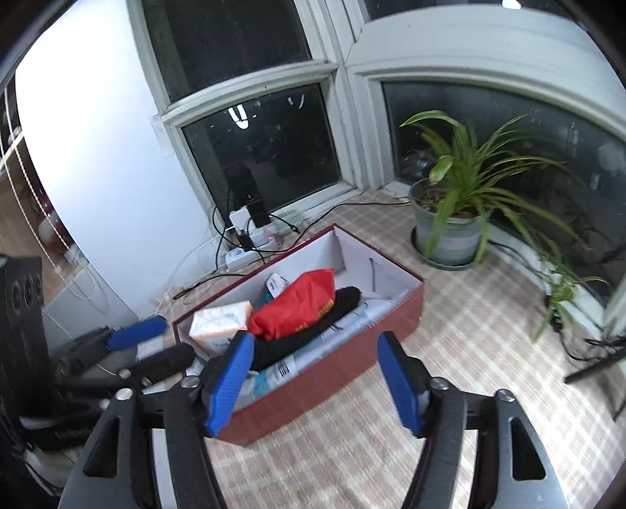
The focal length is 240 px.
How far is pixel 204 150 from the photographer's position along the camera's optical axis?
1.487 feet

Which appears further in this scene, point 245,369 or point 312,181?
point 312,181

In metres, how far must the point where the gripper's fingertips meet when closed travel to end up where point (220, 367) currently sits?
0.056

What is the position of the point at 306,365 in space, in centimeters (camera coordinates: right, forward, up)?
(-0.7, 23.9, -9.6)

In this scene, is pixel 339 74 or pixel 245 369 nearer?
pixel 245 369

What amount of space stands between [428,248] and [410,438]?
235 mm

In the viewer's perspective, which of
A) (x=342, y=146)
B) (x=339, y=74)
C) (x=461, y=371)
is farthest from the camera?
(x=342, y=146)

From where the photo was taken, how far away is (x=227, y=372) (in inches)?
3.42

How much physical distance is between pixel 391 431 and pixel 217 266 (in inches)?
19.55

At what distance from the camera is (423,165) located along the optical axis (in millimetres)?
507

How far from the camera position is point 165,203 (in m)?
0.420

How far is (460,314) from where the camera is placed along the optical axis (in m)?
0.321

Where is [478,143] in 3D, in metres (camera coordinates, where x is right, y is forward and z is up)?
(0.313, 0.332, 0.244)

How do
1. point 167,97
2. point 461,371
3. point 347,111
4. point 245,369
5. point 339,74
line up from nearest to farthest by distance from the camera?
point 245,369 < point 461,371 < point 167,97 < point 339,74 < point 347,111

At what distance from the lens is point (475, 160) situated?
271mm

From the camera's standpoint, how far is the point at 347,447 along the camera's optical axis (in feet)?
0.771

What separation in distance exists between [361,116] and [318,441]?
26.06 inches

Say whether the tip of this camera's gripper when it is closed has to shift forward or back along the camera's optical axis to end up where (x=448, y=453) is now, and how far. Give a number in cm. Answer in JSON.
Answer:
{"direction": "back", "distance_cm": 8.6}

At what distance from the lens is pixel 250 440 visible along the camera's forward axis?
25.2 centimetres

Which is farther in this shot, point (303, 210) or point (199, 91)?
point (303, 210)

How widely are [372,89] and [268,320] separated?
558 mm

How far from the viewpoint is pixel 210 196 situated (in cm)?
51.0

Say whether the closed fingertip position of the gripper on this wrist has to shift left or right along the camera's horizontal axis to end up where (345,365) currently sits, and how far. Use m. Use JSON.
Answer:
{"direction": "right", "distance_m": 0.035}

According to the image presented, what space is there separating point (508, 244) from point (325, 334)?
15.87 inches

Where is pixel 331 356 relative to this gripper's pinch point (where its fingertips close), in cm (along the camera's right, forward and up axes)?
(1.7, 10.0, -4.6)

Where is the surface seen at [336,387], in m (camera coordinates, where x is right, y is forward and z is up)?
(0.029, 0.281, -0.144)

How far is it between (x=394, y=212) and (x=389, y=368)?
1.692 feet
